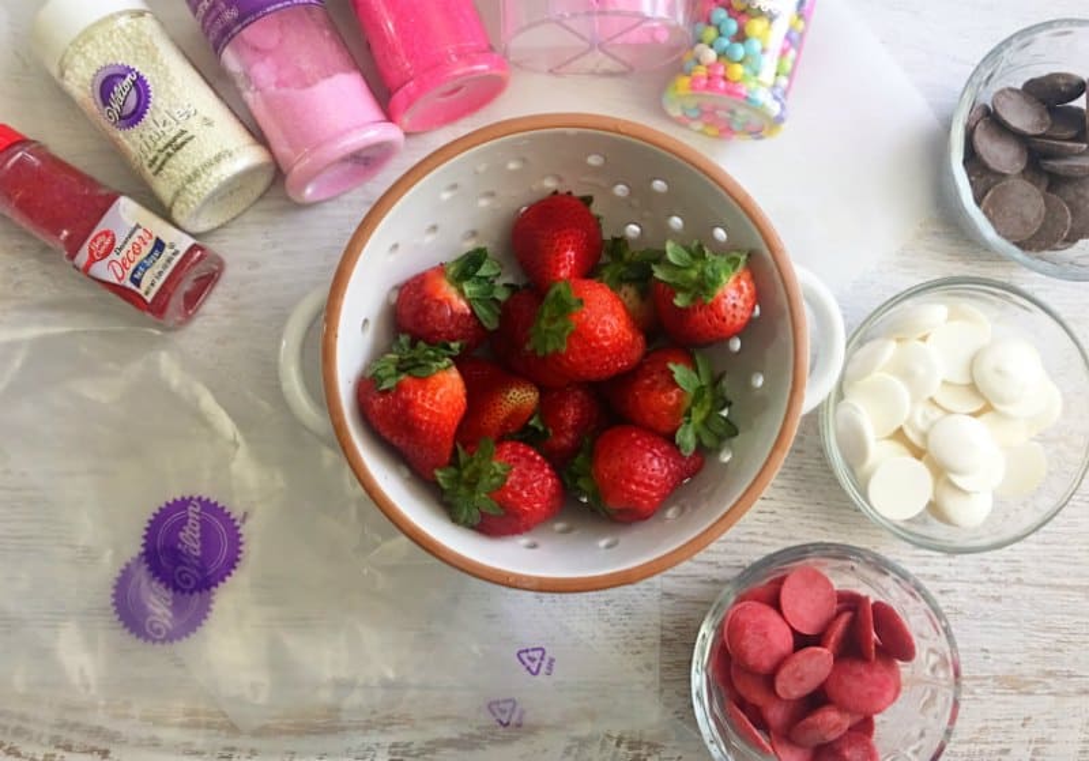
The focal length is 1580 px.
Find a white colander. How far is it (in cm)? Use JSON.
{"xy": [632, 208], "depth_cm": 62.3}
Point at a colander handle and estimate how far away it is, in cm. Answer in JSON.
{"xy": [296, 368], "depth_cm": 58.3}
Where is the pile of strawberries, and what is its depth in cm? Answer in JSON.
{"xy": [558, 370], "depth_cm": 58.5}
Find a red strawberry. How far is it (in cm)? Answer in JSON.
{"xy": [630, 473], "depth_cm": 57.4}
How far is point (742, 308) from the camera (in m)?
0.578
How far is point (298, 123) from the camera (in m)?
0.615
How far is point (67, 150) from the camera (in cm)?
64.6
